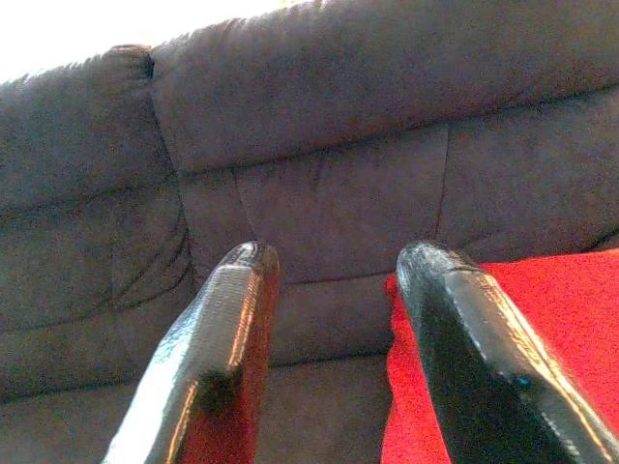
Along the camera's viewing axis, the spot at pixel (268,67) is 49.6cm out.
From the viewpoint of this photo, the spot at pixel (79,442) is 53.4cm away.
The spot at pixel (426,72) appears at a camera distance of 48.1cm.
The estimated depth of the spot at pixel (352,263) from the camera is 54.3cm.
Seen from the camera, of the spot at pixel (570,126) and the spot at pixel (571,264) the further one is the spot at pixel (570,126).
